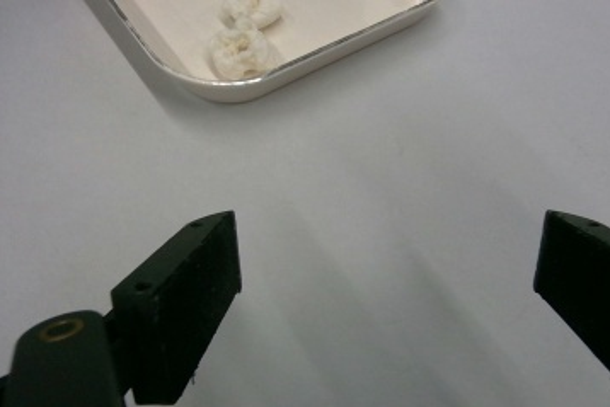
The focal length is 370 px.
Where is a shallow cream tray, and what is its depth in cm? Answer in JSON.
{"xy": [322, 29], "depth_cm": 17.4}
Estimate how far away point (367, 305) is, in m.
0.126
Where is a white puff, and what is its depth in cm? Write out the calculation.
Location: (244, 55)
Edges: (216, 71), (264, 37)
Span in pixels = sqrt((264 - 216)^2 + (71 - 37)^2) = 59 px
Physical span ≈ 2.3 cm
Distance = focal length * physical span / span in pixels = 370 * 2.3 / 59 = 14.4 cm
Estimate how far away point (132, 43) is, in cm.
15.4
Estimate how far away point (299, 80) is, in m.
0.162
